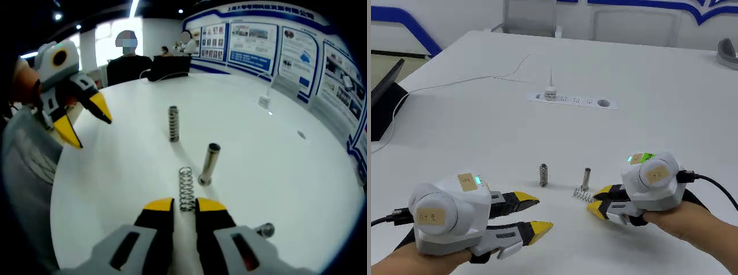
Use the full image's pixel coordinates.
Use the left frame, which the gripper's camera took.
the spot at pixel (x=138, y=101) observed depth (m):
0.316
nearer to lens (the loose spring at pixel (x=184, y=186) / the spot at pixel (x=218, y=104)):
loose spring at pixel (x=184, y=186)
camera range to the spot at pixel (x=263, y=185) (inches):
5.2
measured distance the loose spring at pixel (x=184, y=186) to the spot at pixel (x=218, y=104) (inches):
10.0
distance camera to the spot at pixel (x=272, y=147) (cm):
19.2
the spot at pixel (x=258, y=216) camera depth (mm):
102
